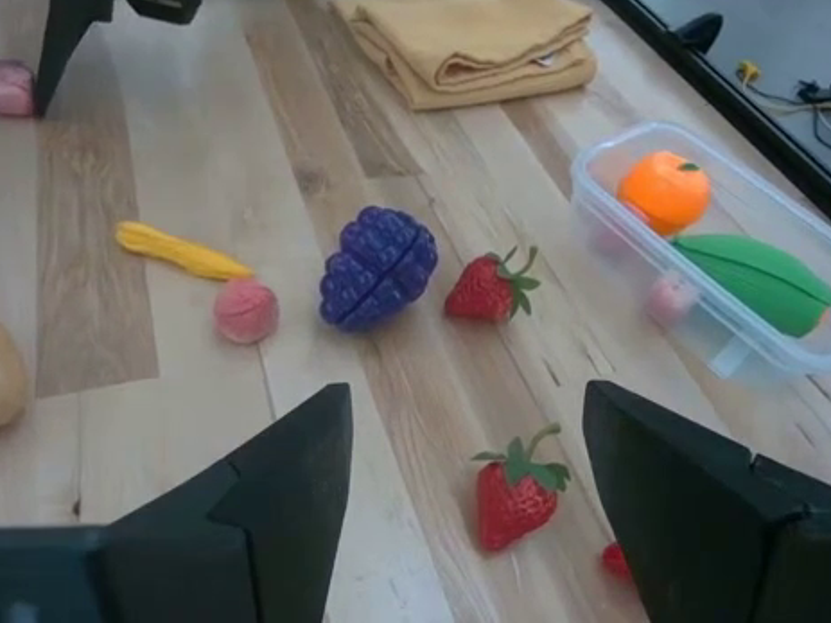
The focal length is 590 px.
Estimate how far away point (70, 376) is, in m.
0.242
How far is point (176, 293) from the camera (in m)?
0.279
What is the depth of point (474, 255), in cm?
34.1
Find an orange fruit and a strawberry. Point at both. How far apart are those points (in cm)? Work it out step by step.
Orange fruit: at (666, 185), depth ≈ 35.3 cm
Strawberry: at (517, 482), depth ≈ 22.6 cm
Difference across the image ≈ 18.0 cm
Depth difference = 35.3 − 22.6 = 12.7 cm
Total distance = √(difference across the image² + depth difference²) = √(18.0² + 12.7²) = 22.0 cm
